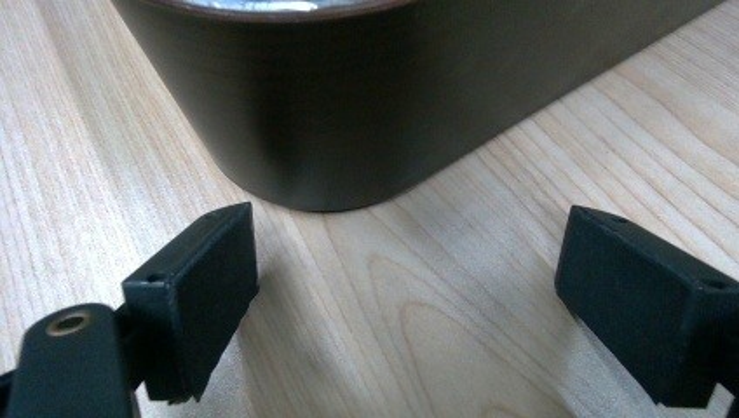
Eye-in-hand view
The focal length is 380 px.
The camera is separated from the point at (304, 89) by 7 centimetres.
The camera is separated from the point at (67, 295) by 10 centimetres.
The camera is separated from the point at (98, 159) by 12 centimetres.
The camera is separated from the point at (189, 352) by 6 centimetres.
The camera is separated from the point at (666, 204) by 11 centimetres.
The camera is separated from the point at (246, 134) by 8 centimetres.
